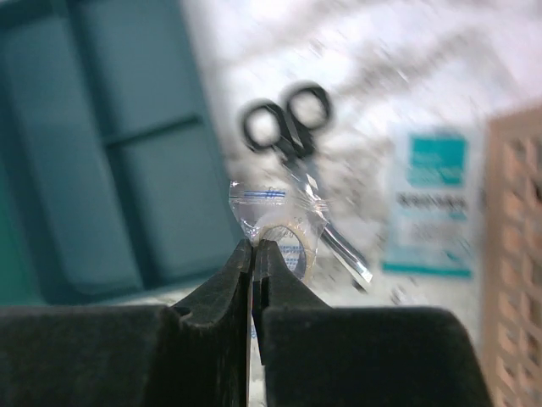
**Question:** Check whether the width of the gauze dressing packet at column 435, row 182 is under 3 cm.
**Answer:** No

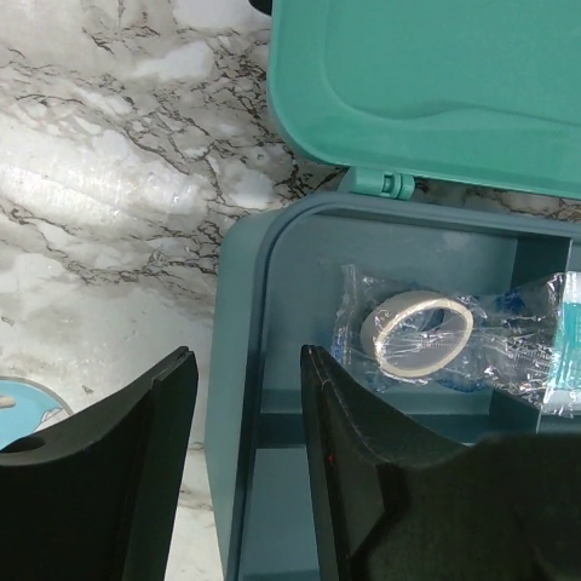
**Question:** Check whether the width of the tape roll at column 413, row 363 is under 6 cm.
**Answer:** Yes

